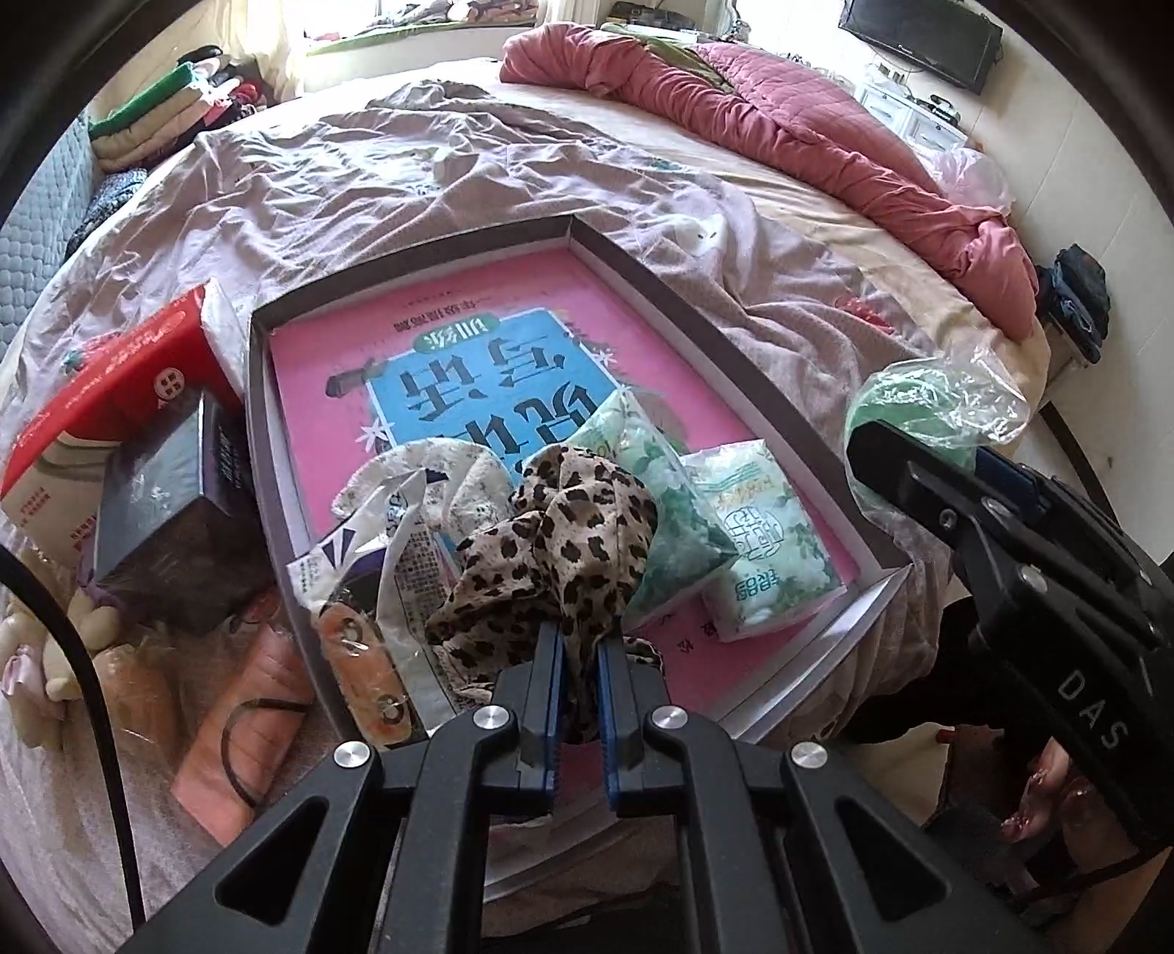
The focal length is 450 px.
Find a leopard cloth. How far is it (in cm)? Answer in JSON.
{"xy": [566, 529], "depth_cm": 11.2}
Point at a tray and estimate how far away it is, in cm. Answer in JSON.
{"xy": [742, 360], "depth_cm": 21.1}
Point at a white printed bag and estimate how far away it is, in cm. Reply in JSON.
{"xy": [397, 558], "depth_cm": 11.7}
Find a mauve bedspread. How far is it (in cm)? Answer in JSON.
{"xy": [441, 162], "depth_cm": 35.9}
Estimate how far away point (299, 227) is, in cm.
30.4
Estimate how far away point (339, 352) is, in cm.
21.5
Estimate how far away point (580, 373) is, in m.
0.227
